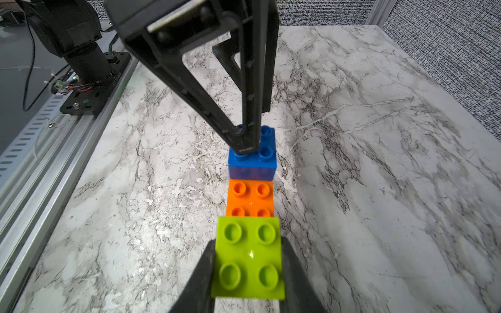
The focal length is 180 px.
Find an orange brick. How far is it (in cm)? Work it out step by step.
Location: (249, 193)
Opposite edges: (228, 197), (273, 198)
Size in the image = √((273 - 228)² + (198 - 197)²) = 45 px
Real size ≈ 2.9 cm
Distance = focal length · real size / size in the image = 180 · 2.9 / 45 = 11.6 cm
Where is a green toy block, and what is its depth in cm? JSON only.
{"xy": [248, 268], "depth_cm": 7.9}
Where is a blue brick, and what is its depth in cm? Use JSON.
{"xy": [253, 166], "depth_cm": 10.9}
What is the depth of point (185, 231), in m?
0.226
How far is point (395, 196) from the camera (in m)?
0.255
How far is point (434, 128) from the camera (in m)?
0.329
